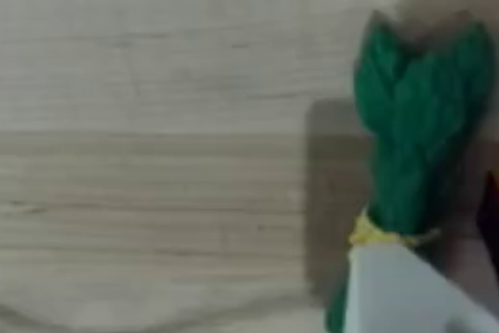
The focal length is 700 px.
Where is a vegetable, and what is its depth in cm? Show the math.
Location: (413, 144)
Edge pixels: (419, 246), (425, 52)
Apparent size = sqrt((425 - 419)^2 + (246 - 52)^2) = 194 px
Actual size: about 5.0 cm
Depth = focal length * actual size / apparent size = 700 * 5.0 / 194 = 18.0 cm
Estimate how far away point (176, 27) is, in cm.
17.8
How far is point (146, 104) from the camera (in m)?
0.189
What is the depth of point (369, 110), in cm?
17.7
